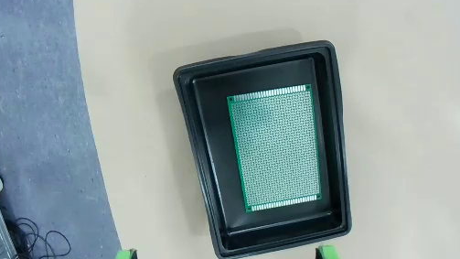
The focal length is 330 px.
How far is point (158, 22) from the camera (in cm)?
27.7
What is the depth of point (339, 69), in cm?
29.3
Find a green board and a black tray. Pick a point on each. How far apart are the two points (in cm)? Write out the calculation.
Green board: at (272, 121), depth: about 30.5 cm
Black tray: at (240, 232), depth: about 33.7 cm
Offset across the image: about 11.6 cm
Depth offset = 33.7 - 30.5 = 3.2 cm
Straight-line distance = sqrt(offset across the image^2 + depth offset^2) = sqrt(11.6^2 + 3.2^2) = 12.0 cm
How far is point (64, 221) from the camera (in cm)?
129.1
